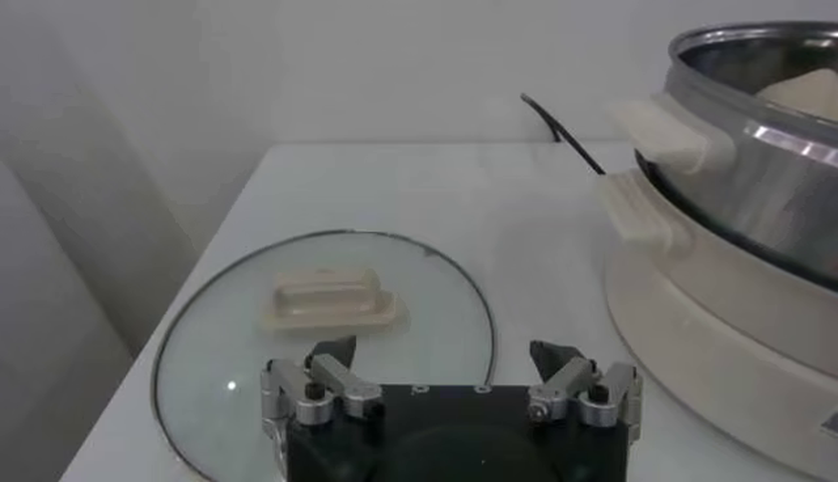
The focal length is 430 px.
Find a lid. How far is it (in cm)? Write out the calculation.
Location: (432, 349)
Opposite edges: (155, 416), (465, 273)
Size in the image = √((465 - 155)² + (416 - 273)²) = 341 px
True size ≈ 28.0 cm
Depth = focal length × true size / size in the image = 430 × 28.0 / 341 = 35.3 cm
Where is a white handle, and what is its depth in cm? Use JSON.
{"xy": [673, 138], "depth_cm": 24.2}
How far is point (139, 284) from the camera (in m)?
0.816
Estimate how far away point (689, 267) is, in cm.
27.9
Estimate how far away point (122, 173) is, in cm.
67.7
